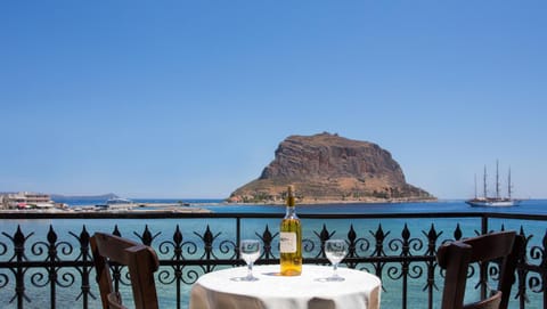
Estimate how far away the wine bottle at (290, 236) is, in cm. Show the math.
Edges: (291, 185), (290, 275)
Physical size ≈ 40.1 cm
Size in pixels = √((291 - 290)² + (275 - 185)²) = 90 px
Focal length ≈ 490 px
Depth = focal length × physical size / size in pixels = 490 × 40.1 / 90 = 218.3 cm
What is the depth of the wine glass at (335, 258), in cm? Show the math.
Edges: (336, 239), (336, 281)
Physical size ≈ 18.5 cm
Size in pixels = 281 - 239 = 42 px
Depth = focal length × physical size / size in pixels = 490 × 18.5 / 42 = 215.8 cm
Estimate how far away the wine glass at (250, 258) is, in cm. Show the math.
Edges: (250, 239), (250, 281)
Physical size ≈ 18.3 cm
Size in pixels = 281 - 239 = 42 px
Depth = focal length × physical size / size in pixels = 490 × 18.3 / 42 = 213.5 cm
